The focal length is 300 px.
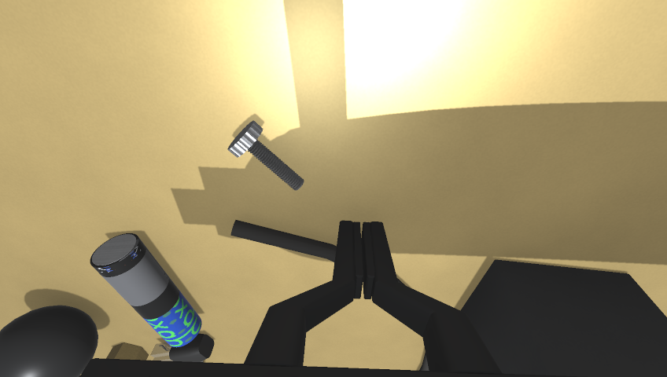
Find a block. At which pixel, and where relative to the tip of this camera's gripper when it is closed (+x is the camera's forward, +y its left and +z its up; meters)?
(568,322), offset (-0.005, -0.075, -0.032)

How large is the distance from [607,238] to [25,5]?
20.5 centimetres

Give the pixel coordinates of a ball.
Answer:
[48, 343]

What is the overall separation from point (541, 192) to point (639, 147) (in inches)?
1.16

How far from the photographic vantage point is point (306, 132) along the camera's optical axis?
0.098m

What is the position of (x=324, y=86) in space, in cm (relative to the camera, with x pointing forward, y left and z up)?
(8.9, 0.3, 3.0)

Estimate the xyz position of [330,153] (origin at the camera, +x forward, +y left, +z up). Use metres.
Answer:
(0.102, 0.001, 0.012)

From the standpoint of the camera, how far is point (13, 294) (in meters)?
0.165

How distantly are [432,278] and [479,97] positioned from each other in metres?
0.086

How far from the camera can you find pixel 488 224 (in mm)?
119

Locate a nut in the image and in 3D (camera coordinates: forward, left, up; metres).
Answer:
[127,352], at (0.191, 0.129, -0.103)

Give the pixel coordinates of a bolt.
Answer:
(263,154)

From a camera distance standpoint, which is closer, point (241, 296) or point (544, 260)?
point (544, 260)

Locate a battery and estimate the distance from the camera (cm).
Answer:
(146,288), 12.9 cm

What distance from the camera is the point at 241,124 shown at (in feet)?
0.319

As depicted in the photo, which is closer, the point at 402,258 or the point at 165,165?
the point at 165,165

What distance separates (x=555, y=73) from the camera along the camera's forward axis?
0.084 m

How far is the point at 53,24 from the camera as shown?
8.1cm

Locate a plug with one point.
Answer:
(186, 352)

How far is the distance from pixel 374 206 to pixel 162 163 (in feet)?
0.257

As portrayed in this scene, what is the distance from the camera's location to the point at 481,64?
8.3 centimetres

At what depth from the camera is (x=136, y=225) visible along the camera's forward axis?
0.128 meters

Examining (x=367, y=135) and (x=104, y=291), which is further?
(x=104, y=291)
